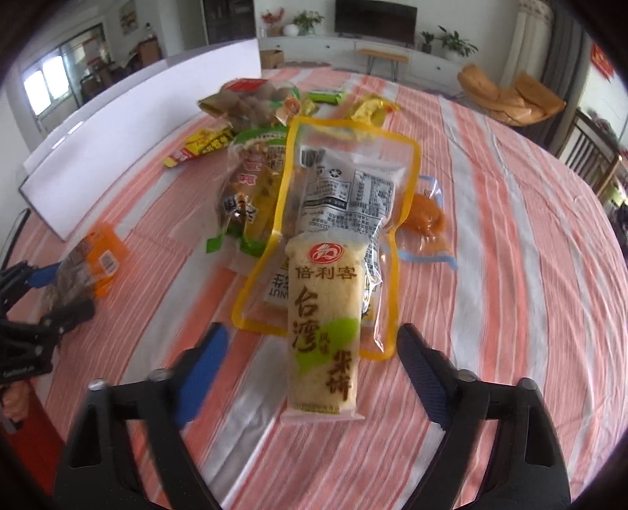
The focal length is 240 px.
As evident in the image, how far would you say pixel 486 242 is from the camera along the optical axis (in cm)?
16.8

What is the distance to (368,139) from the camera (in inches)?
5.77

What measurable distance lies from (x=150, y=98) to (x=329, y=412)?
382mm

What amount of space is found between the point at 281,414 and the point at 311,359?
0.041 meters

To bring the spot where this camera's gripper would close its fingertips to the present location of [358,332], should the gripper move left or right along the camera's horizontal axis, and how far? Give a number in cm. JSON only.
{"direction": "right", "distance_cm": 2.0}

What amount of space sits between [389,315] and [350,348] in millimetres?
38

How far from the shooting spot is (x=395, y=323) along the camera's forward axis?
12.9 cm

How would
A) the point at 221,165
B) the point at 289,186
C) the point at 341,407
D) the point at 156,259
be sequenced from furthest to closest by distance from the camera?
the point at 221,165 > the point at 156,259 > the point at 289,186 > the point at 341,407

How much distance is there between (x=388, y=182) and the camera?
139mm

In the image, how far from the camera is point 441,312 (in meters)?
0.138

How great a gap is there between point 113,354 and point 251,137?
0.196 metres

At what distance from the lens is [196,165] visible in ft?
0.739

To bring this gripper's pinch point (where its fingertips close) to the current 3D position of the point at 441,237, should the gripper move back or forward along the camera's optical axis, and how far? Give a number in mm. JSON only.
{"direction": "forward", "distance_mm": 26}

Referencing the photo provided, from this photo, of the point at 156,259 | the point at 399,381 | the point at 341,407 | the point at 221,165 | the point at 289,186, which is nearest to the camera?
the point at 341,407

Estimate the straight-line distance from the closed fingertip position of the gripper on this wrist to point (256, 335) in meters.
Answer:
0.033

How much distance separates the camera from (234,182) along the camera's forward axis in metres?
0.136

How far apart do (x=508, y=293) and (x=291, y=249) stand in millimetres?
168

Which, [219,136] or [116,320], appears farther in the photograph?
[219,136]

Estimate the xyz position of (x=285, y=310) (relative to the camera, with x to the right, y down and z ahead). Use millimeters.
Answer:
(-13, 27, 127)

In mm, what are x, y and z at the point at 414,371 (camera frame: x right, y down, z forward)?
(45, 48, 90)

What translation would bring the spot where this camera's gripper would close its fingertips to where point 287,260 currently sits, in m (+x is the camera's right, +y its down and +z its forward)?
(-0.013, -0.037, -0.001)

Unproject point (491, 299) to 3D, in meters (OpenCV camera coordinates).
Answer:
(0.134, 0.029, 0.141)

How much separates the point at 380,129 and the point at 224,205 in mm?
116

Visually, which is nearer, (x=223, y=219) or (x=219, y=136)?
(x=223, y=219)

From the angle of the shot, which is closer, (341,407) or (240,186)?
(341,407)

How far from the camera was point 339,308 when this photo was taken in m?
0.105

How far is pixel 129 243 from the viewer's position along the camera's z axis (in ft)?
0.566
